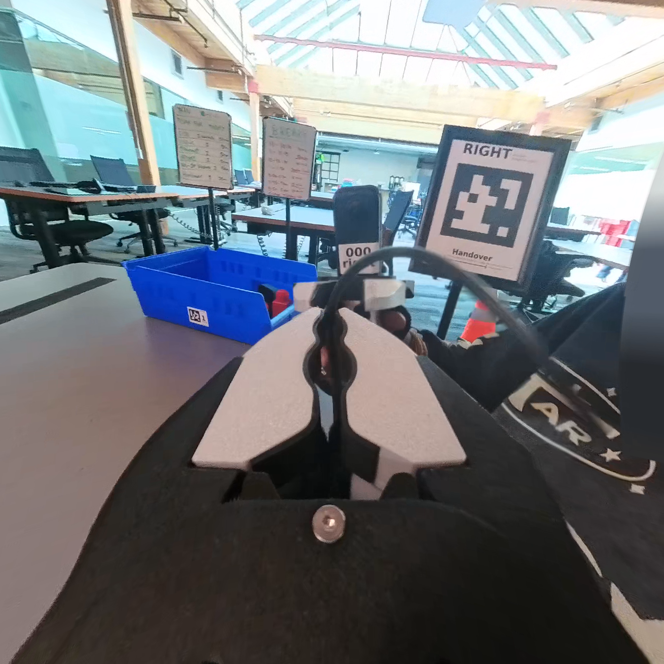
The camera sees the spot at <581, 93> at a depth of 451.1 centimeters.
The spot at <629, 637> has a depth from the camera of 4.1 centimeters.
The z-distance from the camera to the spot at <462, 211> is 58.7 centimeters.
